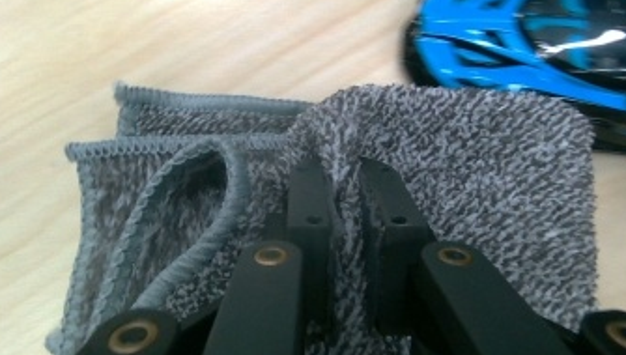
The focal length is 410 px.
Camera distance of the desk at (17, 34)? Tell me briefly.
About 15.3 centimetres.

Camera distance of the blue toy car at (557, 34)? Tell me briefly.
About 12.6 centimetres.

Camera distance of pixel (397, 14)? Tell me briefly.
About 15.8 centimetres.

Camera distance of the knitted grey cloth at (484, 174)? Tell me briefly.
About 9.4 centimetres.

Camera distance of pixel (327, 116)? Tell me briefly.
About 9.0 centimetres.

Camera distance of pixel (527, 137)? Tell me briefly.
About 9.5 centimetres.

